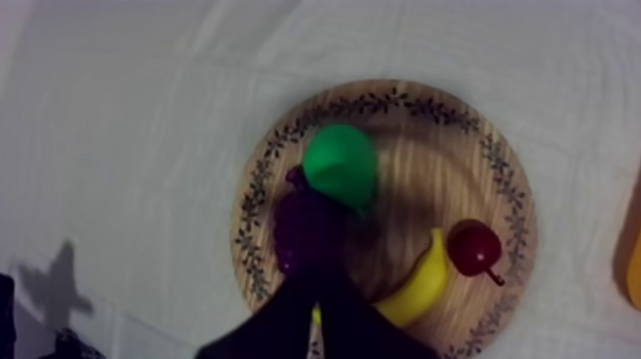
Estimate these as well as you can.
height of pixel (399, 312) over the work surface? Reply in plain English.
It's 3.7 centimeters up.
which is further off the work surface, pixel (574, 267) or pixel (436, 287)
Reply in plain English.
Pixel (436, 287) is higher.
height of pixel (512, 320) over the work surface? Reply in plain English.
It's 0.0 centimeters up.
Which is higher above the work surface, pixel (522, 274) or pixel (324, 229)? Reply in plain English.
It's pixel (324, 229).
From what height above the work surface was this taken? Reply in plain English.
The camera is at 36.7 centimeters.
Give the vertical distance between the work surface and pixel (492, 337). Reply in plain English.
It's 1.5 centimeters up.
